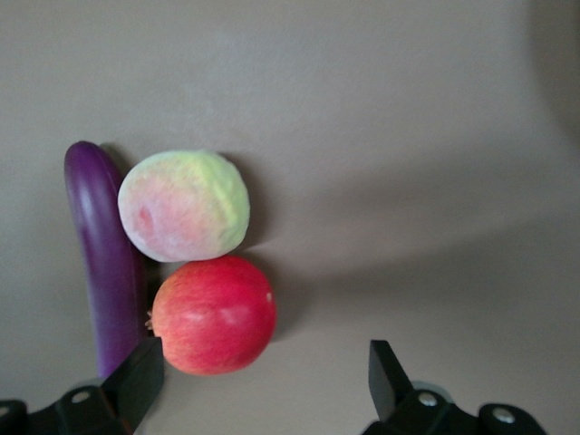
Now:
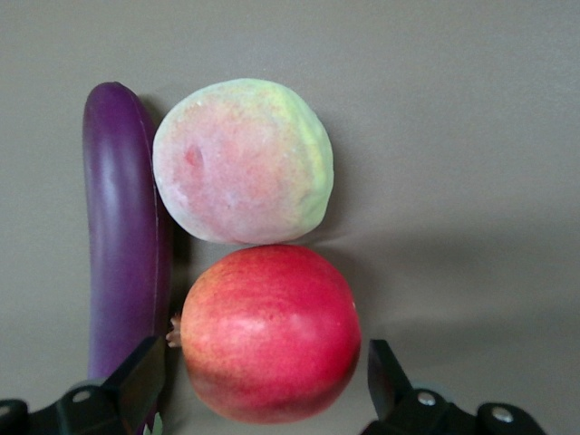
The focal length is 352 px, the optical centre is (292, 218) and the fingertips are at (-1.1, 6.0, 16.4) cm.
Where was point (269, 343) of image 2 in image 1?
[205, 328]
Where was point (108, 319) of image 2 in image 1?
[103, 314]
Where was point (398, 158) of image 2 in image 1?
[301, 186]
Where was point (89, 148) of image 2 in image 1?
[72, 197]
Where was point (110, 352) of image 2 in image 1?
[108, 335]
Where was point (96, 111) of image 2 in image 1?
[73, 168]
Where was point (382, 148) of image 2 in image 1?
[290, 177]
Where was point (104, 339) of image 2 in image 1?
[103, 328]
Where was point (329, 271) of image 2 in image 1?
[248, 275]
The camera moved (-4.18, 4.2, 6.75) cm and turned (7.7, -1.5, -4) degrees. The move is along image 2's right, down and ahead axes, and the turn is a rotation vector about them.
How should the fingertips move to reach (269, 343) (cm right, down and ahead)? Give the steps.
Same point in image 1: (205, 328)
Lens distortion: small
Corrected for the turn = (205, 328) rotated by (-7.7, 1.5, 4) degrees = (201, 375)
Shift in x = 201 - 269 = -68 px
Pixels from centre = 201 - 292 = -91 px
Depth = (focal length * move right - pixels from centre * move ahead) / shift = (352 * (-4.18) - (-91) * 6.75) / (-68) = (-1471.36 - (-614.25)) / (-68) = -857.11 / (-68) = 12.6 cm
Right of the camera = (x - centre x) * depth / focal length = (269 - 292) * 12.6 / 352 = -0.8 cm
Down from the camera = (y - centre y) * depth / focal length = (343 - 218) * 12.6 / 352 = 4.5 cm
Offset = (right, down, depth) - fingertips = (-0.8, 4.5, 12.6) - (-1.1, 6.0, 16.4) = (0.3, -1.5, -3.8) cm
Between the fingers? no
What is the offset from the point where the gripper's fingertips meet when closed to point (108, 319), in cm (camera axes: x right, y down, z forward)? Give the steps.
Same point in image 1: (103, 314)
Lens distortion: small
Corrected for the turn = (103, 314) rotated by (-7.7, 1.5, 4) degrees = (99, 351)
Shift in y = 351 - 319 = 32 px
Pixels from centre = 351 - 218 = 133 px
Depth = (focal length * move down - pixels from centre * move ahead) / shift = (352 * 4.2 - 133 * 6.75) / 32 = (1478.4 - 897.75) / 32 = 580.65 / 32 = 18.1 cm
Right of the camera = (x - centre x) * depth / focal length = (108 - 292) * 18.1 / 352 = -9.5 cm
Down from the camera = (y - centre y) * depth / focal length = (319 - 218) * 18.1 / 352 = 5.2 cm
Offset = (right, down, depth) - fingertips = (-9.5, 5.2, 18.1) - (-1.1, 6.0, 16.4) = (-8.4, -0.8, 1.7) cm
Between the fingers? no
